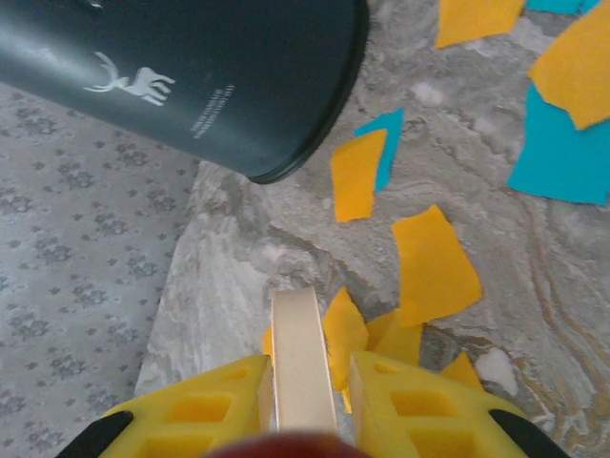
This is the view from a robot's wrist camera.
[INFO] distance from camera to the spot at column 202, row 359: 430 millimeters
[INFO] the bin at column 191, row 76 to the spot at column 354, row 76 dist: 137 millimeters
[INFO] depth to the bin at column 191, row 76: 275 millimeters
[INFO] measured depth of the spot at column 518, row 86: 203 millimeters
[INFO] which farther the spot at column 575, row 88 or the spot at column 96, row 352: The spot at column 96, row 352
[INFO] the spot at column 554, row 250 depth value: 170 millimeters
